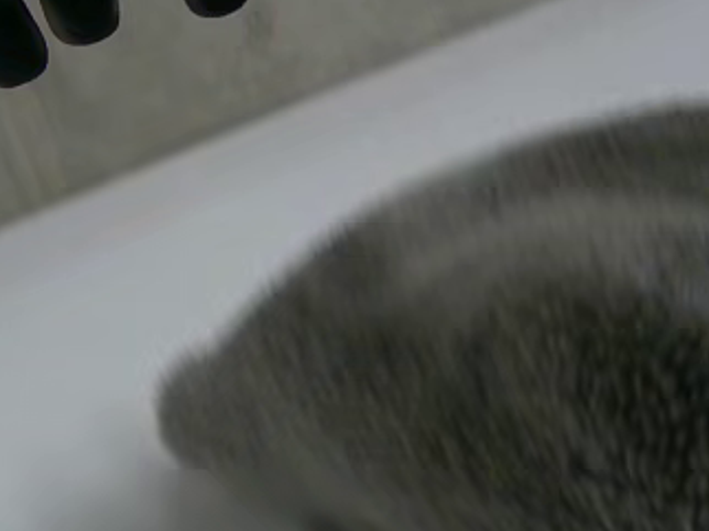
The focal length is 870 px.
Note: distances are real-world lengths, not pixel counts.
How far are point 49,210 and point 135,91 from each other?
0.361 feet

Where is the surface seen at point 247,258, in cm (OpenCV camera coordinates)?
(-5.1, -0.3, 41.0)

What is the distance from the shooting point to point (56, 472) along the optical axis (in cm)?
27.6

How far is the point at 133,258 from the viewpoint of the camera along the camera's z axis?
45.9 cm

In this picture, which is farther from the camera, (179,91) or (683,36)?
(179,91)

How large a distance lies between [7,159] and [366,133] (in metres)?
0.259

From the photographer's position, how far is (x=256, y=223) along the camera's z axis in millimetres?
454

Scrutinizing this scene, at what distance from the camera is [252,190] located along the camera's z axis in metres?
0.514

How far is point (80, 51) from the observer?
0.623 meters

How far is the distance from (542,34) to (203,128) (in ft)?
0.912

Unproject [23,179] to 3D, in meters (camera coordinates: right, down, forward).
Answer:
(-0.238, -0.061, 0.620)

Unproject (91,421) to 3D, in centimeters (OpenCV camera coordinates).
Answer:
(-9.3, 5.5, 30.1)

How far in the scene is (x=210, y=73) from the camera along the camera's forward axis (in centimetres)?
67.9

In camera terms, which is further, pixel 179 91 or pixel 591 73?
pixel 179 91

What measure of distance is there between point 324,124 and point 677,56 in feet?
0.782

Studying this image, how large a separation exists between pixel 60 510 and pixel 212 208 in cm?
27.0

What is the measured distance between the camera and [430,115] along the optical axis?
0.557 metres

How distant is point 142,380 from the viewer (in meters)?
0.319

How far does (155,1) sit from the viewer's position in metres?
0.646

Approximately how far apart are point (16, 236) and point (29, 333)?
20.2 centimetres
